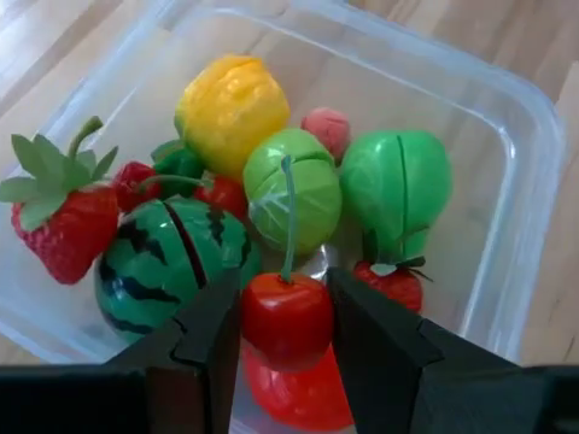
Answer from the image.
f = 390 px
Operator: If you measured from the camera, would the point at 66,357 or the small glossy red toy cherry @ 285,318 be closer?
Robot: the small glossy red toy cherry @ 285,318
Operator: Check whether the distance from the camera to the point at 309,232 exceeds 300 mm. Write 1 for yes and 0 for no.
Robot: 0
Operator: Which is farther out, the point at 140,182 or the point at 87,162?
Robot: the point at 140,182
Operator: What's the range from the camera to the point at 138,209 (mm)?
Robot: 136 mm
Operator: Estimate the true distance between the point at 87,162 and the small glossy red toy cherry @ 285,318. Use mm.
Robot: 79 mm
Operator: Determine whether the point at 436,164 is positioned at a distance of less than 90 mm from the camera. Write 1 for yes and 0 for no.
Robot: 0
